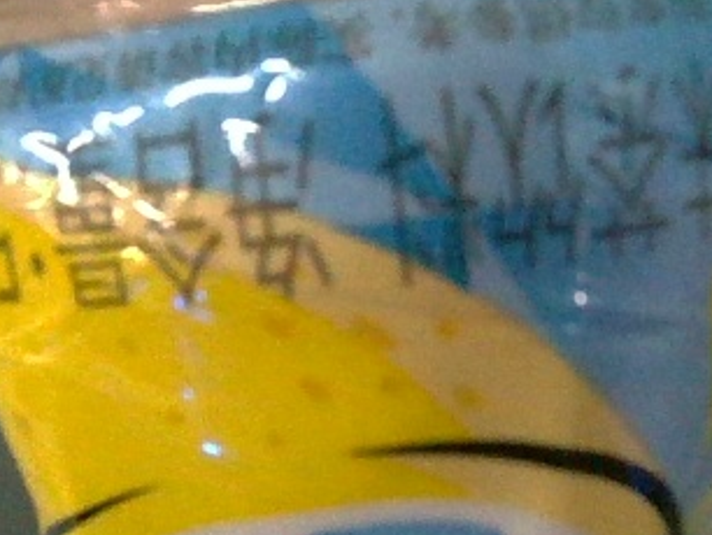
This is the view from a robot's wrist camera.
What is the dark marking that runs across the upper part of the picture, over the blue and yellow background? It is a line of large printed text in East Asian-style characters.
Work out how far point 661,12 is from the camera's viewpoint. 5.6 cm
Is the separation between point 382,433 and the camera under 10 cm? Reply YES or NO. YES
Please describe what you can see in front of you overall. I see a blurry close-up of shiny plastic packaging with a blue and yellow printed design. Dark East Asian-style characters run across the upper part, and bright glare reflects off the wrinkled plastic. Below them is a rounded yellow shape with orange spots and curved black lines.
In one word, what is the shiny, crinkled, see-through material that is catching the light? Plastic
depth of the point at 375,410 5.6 cm
Work out how far point 550,398 is from the camera's viewpoint. 5.8 cm
